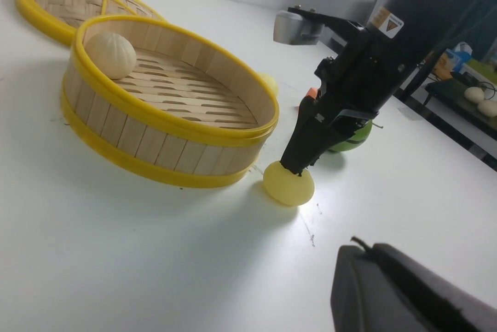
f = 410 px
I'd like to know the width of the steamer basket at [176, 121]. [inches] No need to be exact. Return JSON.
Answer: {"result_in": 8}
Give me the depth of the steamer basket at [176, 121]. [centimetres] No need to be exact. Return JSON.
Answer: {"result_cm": 35}
